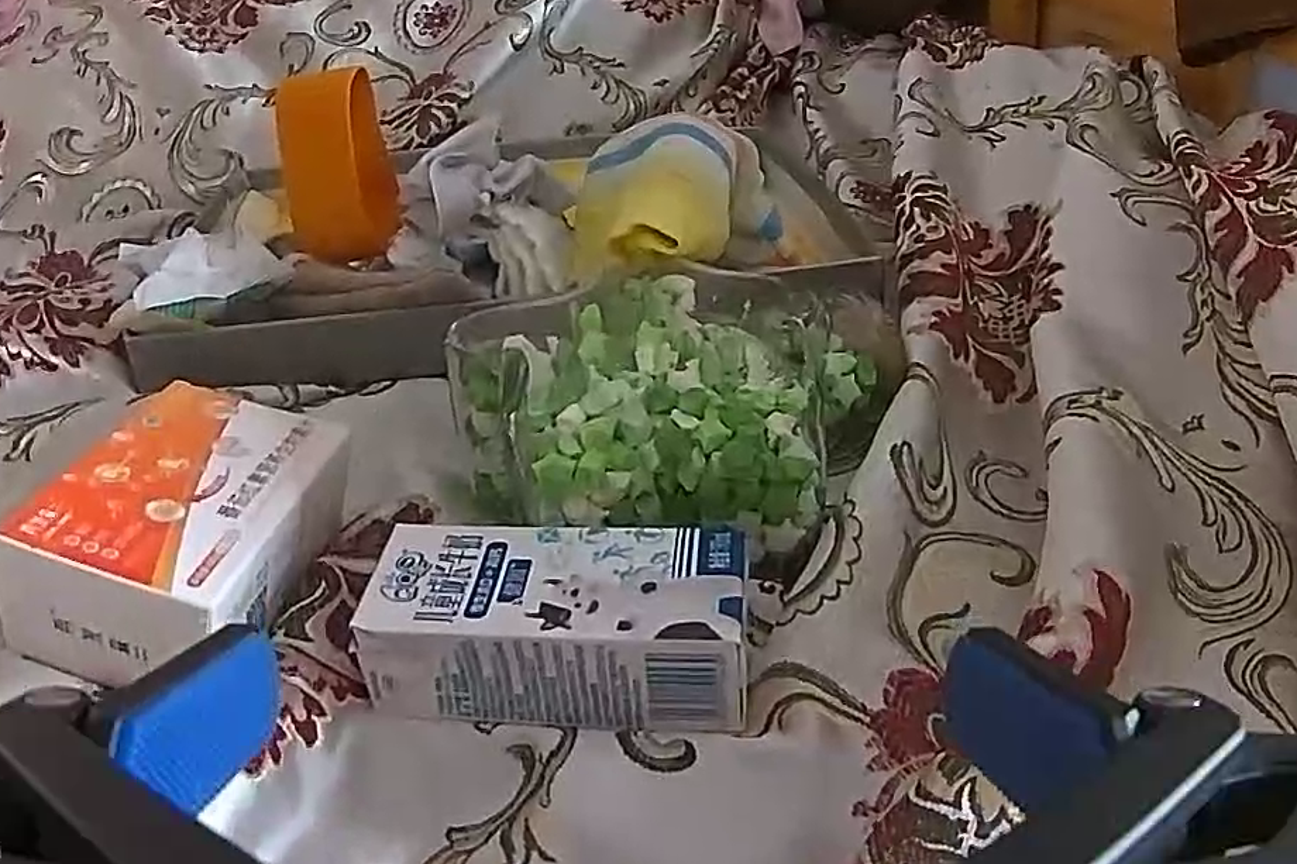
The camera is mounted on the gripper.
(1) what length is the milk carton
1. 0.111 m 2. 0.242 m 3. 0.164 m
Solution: 1.
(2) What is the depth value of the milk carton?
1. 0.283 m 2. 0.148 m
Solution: 1.
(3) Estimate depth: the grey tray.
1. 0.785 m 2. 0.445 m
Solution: 2.
